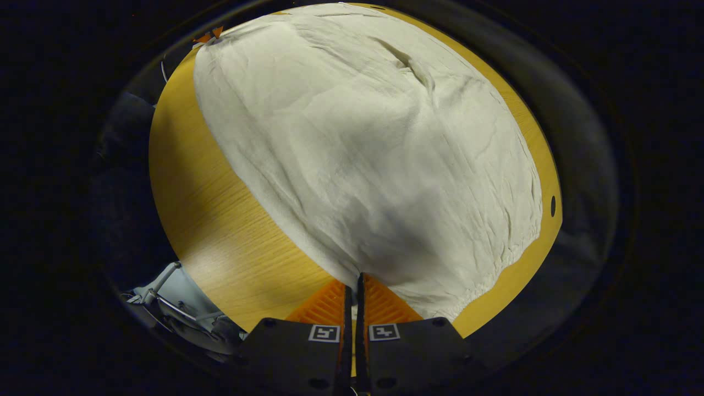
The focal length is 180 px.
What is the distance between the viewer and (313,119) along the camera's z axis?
11.4cm

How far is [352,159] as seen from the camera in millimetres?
117

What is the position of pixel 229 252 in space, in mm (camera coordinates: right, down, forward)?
(-97, 44, 109)

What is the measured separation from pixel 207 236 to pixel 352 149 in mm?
140

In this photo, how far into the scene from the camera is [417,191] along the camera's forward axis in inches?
4.84

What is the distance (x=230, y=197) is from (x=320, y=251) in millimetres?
81

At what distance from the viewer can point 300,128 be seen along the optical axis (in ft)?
0.369

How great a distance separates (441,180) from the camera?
4.94 inches

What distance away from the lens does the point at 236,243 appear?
0.359 ft

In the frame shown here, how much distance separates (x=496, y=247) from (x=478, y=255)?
0.032m

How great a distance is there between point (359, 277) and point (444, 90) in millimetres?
214

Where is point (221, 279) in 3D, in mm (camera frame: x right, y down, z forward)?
(-114, 76, 107)

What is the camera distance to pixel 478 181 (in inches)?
5.15

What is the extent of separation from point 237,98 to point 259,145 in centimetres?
6.9

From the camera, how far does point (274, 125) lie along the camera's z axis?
0.110 m

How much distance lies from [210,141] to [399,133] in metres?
0.157

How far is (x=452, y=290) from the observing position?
0.127 m

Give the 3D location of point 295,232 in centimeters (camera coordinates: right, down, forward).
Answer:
(-3.9, 2.3, 11.3)
